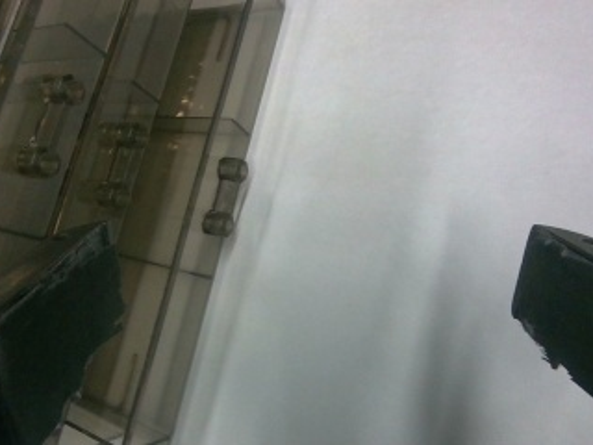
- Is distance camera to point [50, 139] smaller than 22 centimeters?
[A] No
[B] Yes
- B
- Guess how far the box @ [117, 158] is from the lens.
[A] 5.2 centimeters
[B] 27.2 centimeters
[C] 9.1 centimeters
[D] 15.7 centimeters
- D
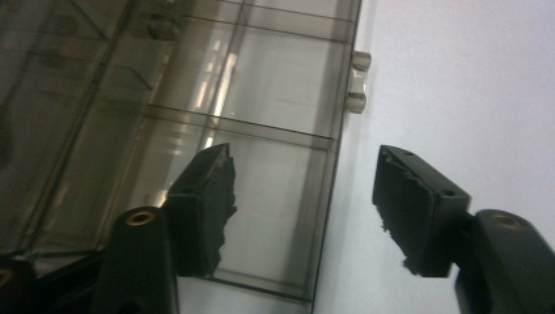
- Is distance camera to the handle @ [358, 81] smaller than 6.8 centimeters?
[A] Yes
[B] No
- B
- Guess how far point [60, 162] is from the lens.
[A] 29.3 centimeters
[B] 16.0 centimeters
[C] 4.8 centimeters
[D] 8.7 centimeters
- D
